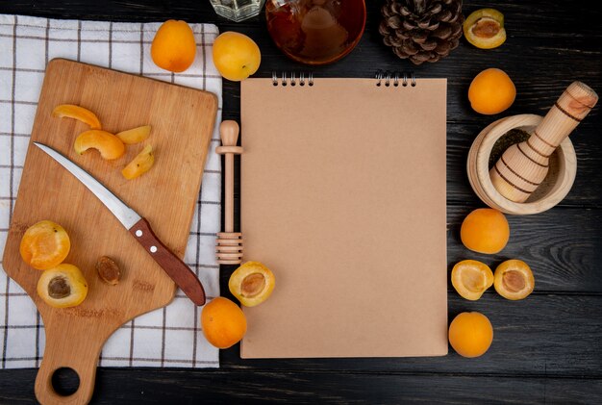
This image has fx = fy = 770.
Q1. Is the kitchen knife at (x=136, y=229) out past 2 m from the camera?
(1) No
(2) Yes
A1. 1

Q2. The whole apricot at (x=223, y=322) is how far from the camera?
(1) 0.72 m
(2) 1.49 m
A2. 1

Q3. Find the distance between the sliced apricot on board at (x=100, y=143) and the camera.
(1) 3.23 m
(2) 6.77 m
(3) 1.54 m
(4) 0.73 m
A3. 4

